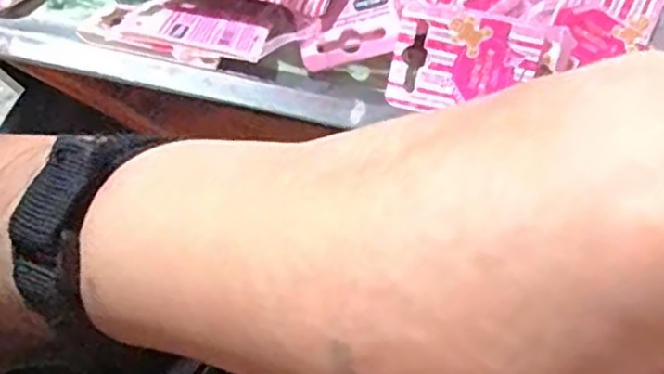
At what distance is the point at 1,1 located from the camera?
0.976 feet

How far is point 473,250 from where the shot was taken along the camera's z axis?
0.360 feet

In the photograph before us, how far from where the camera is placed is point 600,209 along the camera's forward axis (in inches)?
3.95

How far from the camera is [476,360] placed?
0.112m

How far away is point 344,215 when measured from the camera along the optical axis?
0.420 ft

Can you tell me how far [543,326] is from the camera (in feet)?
0.345

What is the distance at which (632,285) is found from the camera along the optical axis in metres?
0.098

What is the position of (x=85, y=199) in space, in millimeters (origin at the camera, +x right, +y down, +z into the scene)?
(-59, 3, 165)

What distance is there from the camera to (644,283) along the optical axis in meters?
0.098

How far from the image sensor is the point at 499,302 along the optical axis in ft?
0.352

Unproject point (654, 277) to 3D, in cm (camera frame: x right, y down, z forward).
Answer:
(4.2, 1.1, 9.7)

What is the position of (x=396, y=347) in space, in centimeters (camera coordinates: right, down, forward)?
(1.0, 2.6, 11.8)
